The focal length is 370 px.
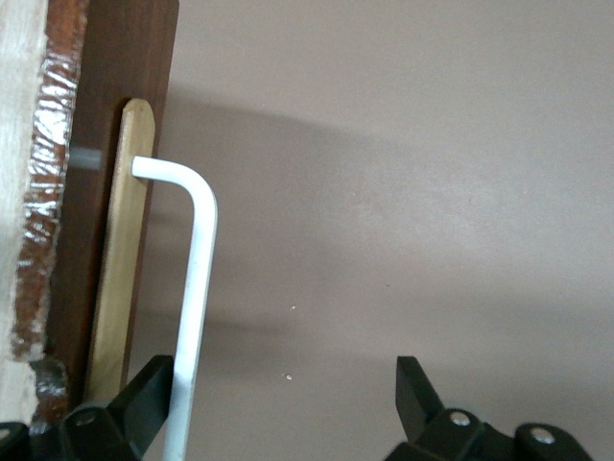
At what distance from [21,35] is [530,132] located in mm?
328

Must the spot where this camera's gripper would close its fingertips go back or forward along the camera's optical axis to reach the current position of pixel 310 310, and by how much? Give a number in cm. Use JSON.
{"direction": "forward", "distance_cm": 12.4}

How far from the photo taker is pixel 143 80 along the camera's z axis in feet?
0.48

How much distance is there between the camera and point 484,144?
0.978 feet

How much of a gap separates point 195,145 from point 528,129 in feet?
0.87

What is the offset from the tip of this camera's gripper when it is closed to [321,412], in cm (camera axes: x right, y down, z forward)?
(2.0, 7.7, 12.6)

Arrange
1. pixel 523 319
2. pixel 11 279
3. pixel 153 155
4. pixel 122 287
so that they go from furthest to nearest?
pixel 523 319
pixel 153 155
pixel 122 287
pixel 11 279

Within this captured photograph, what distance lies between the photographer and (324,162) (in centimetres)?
28.7

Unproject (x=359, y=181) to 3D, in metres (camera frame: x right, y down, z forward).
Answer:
(0.038, -0.041, 0.290)

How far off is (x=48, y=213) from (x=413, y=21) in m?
0.29

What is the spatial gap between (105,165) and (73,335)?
0.06 metres

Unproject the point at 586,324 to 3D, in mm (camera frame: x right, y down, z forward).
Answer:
(231, 75, 308)

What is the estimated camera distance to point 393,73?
0.29m

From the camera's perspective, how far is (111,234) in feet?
0.42

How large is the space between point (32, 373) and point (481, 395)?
1.007 feet

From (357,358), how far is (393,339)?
33 mm

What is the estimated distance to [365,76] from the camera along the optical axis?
28.9 cm

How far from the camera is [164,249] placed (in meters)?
0.28

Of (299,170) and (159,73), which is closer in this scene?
(159,73)

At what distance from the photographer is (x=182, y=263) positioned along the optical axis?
27.9 centimetres

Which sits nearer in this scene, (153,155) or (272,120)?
(153,155)

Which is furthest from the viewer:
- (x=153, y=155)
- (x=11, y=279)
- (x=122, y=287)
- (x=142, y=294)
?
(x=142, y=294)

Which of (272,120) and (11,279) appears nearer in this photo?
(11,279)

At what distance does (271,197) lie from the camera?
0.28m

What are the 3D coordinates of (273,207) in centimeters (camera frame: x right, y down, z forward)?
(-2.8, -2.0, 28.4)

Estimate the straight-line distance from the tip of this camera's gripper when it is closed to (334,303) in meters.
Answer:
0.13

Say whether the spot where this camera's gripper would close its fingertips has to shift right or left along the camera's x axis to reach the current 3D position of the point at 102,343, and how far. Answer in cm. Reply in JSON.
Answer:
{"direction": "left", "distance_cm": 6.3}
